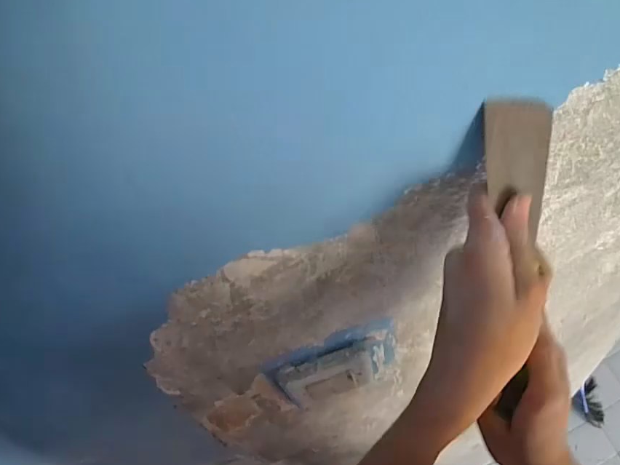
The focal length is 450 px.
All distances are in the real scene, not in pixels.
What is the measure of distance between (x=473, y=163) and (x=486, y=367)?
117mm

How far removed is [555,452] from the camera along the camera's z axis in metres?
0.223

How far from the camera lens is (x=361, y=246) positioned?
0.275m

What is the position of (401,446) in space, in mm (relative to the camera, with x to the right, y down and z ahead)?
(46, 124, 237)

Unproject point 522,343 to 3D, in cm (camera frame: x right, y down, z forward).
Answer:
(10.8, 5.9, 21.0)

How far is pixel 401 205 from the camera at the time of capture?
261 mm

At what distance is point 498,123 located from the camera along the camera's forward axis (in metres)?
0.220

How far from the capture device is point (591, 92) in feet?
0.749

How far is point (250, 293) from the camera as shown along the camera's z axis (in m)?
0.278

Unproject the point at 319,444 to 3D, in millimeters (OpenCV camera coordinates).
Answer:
(-1, 264, 524)

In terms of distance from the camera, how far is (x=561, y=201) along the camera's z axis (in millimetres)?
303

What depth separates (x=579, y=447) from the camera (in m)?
1.453

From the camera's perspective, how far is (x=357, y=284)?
0.989 feet
